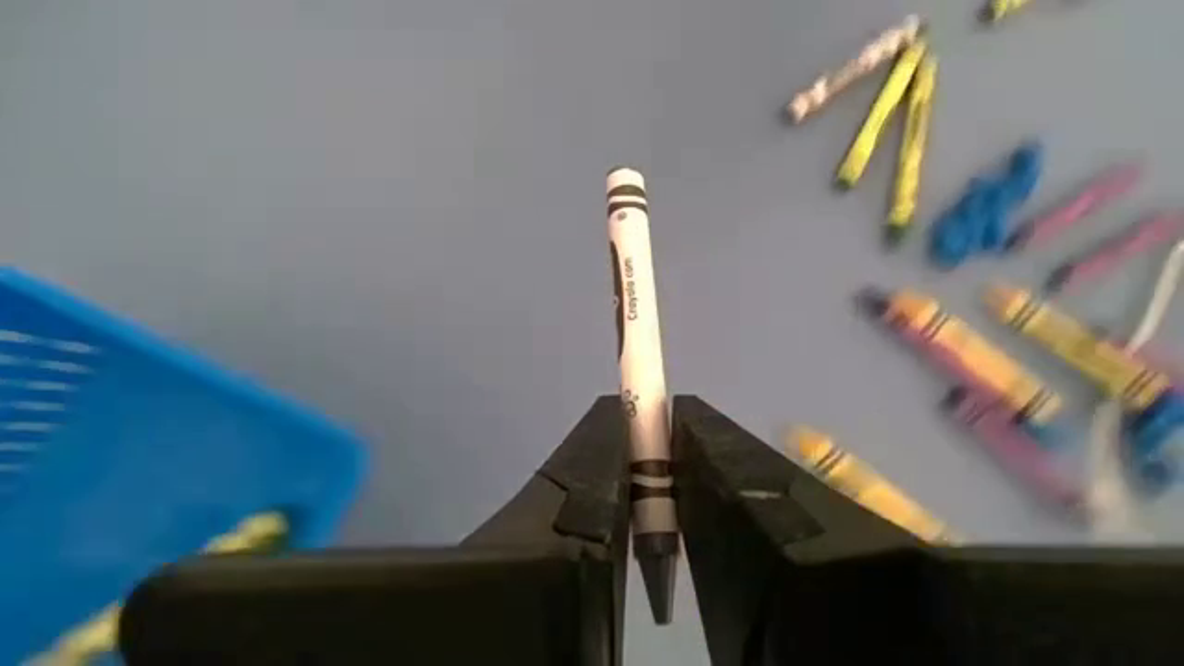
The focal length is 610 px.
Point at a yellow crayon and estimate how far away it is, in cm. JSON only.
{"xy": [1120, 372], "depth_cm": 27.1}
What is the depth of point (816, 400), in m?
0.255
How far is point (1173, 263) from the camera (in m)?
0.296
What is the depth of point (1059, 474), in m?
0.273
